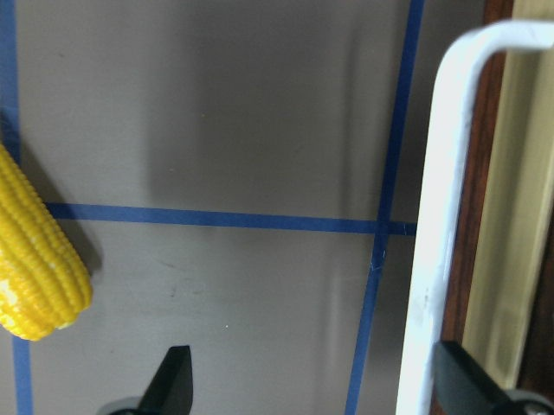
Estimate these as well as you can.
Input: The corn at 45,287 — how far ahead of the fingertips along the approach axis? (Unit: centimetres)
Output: About 7.5 cm.
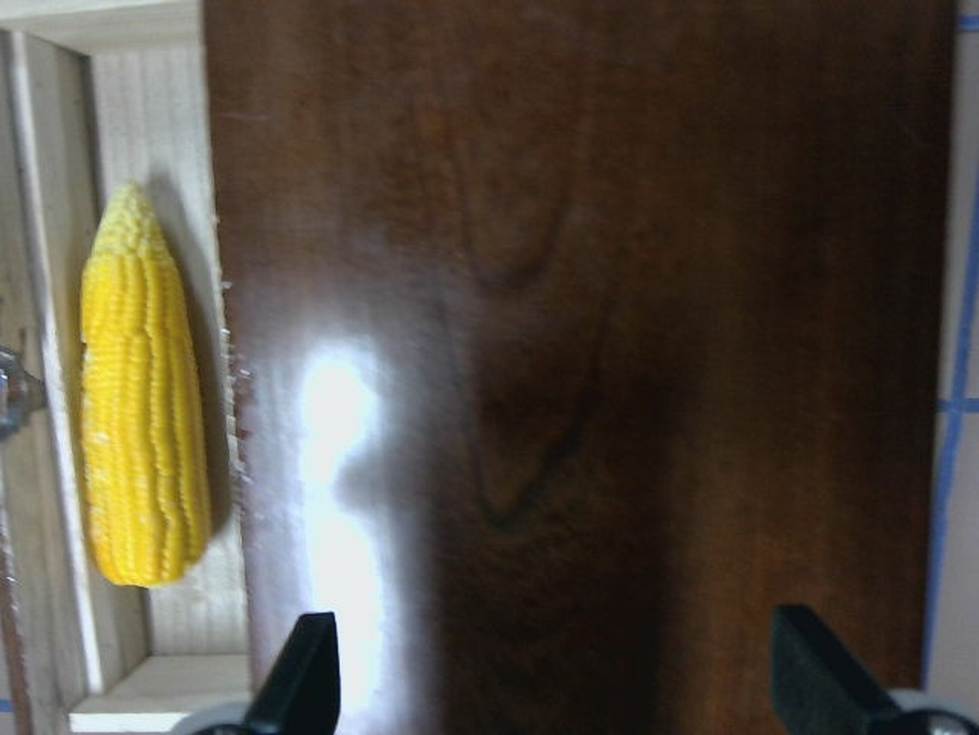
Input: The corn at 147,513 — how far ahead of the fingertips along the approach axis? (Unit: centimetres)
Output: About 15.8 cm.
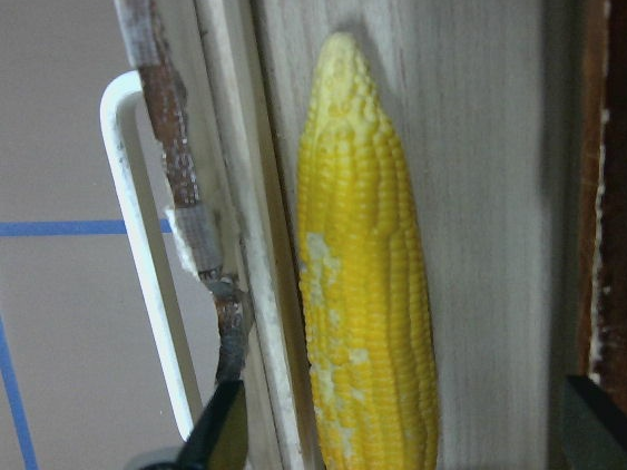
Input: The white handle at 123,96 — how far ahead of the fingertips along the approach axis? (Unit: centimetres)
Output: About 2.5 cm.
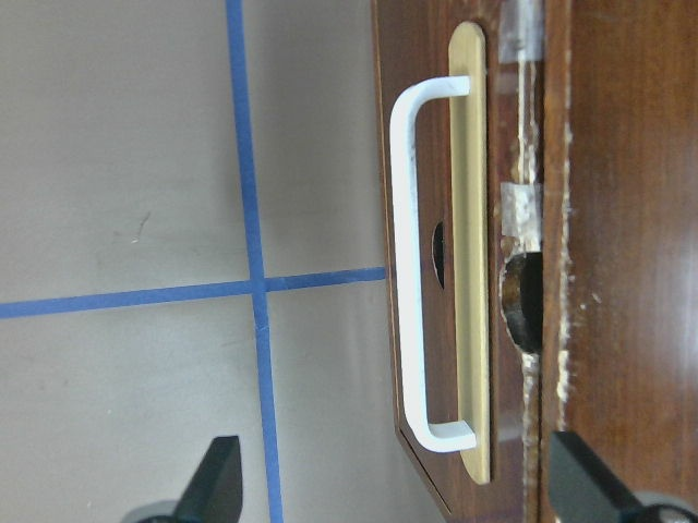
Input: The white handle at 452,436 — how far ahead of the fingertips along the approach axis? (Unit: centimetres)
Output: About 7.6 cm.
